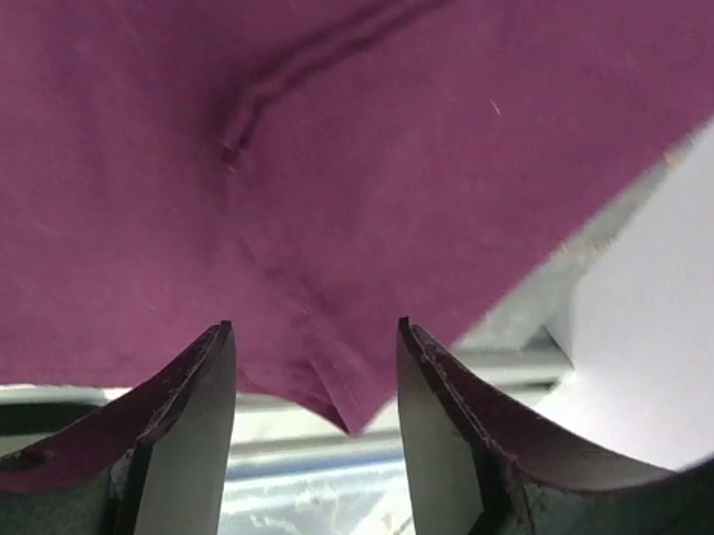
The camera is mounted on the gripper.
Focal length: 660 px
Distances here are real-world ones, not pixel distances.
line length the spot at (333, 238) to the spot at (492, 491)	5 in
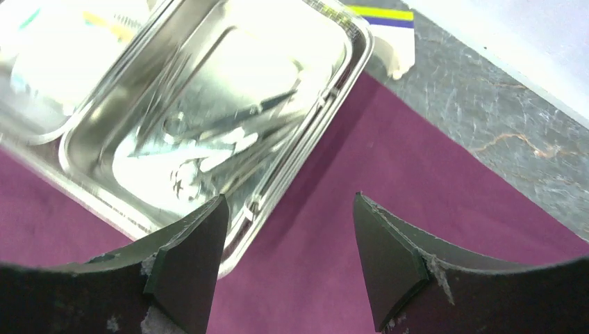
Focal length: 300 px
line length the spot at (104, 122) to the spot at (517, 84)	18 in
